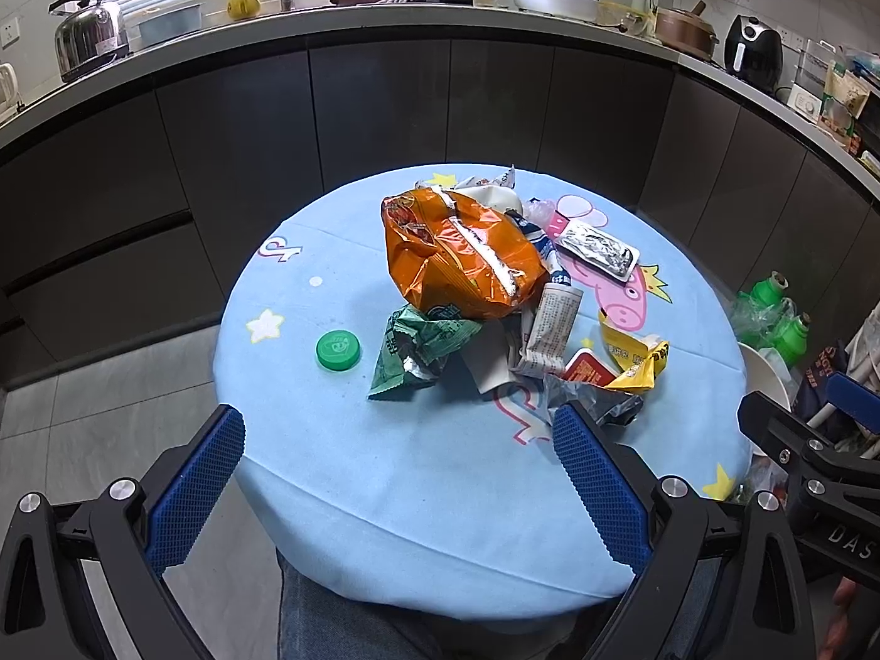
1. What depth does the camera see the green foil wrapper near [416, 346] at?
Estimated at 257 mm.
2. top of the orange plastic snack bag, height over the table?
Its top is 95 mm up.
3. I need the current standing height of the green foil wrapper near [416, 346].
I'd say 71 mm.
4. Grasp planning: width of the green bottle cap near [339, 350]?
37 mm, roughly.
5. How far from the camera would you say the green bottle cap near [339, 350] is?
314 mm or so.
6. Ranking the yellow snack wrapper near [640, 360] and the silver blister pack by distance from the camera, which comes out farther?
The silver blister pack lies farther out.
